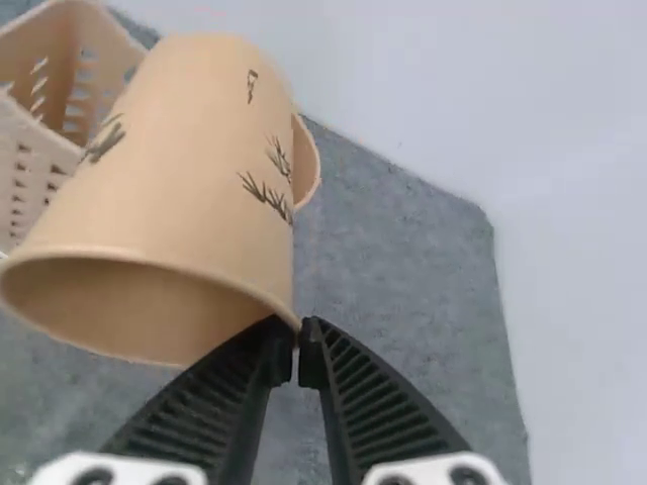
[request] Let me know the depth of point (578, 130). [inches] Spell it out.
[reply] Twenty-two inches.
[request] How much distance lies between point (243, 455) and point (578, 130), point to point, in inches? Spell it out.
[reply] Twenty-three inches.
[request] Give me the range from the camera to point (243, 455). [inches] Spell it out.
[reply] Three inches.
[request] Say which is more distant from the camera: point (251, 352) or point (394, 428).
[reply] Point (251, 352).
[request] Say the depth of point (546, 173). [inches] Spell it out.
[reply] Twenty-four inches.
